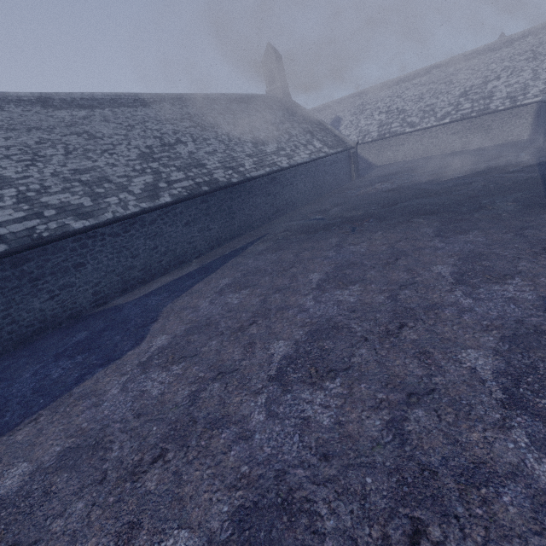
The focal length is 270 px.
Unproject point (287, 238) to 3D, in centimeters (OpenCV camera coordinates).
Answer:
(67, -164, 1296)

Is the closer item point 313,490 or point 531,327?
point 313,490

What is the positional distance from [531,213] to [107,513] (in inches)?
506

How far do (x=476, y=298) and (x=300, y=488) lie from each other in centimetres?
498

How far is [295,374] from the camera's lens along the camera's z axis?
4836 millimetres

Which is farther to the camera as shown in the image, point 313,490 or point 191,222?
point 191,222

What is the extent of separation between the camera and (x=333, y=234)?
1188cm

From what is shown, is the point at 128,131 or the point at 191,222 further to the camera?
the point at 128,131

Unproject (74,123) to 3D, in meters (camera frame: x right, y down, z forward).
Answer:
(-9.62, -7.26, 13.23)

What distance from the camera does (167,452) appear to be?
13.2ft

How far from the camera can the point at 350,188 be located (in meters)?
21.8

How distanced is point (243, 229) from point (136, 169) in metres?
5.95

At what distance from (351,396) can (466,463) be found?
1503mm

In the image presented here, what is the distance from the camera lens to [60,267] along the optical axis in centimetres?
927

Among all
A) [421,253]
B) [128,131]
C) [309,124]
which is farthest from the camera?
[309,124]

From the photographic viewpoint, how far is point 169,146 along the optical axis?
47.9 feet

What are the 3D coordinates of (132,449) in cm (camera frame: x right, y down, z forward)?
(-216, 272, 421)

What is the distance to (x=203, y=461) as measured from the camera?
377 cm

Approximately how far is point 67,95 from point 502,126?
33.8m

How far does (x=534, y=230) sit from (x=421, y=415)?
7503 millimetres

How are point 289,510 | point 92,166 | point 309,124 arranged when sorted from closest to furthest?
point 289,510, point 92,166, point 309,124

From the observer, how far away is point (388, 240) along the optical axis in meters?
9.72

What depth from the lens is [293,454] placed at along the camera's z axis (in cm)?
357
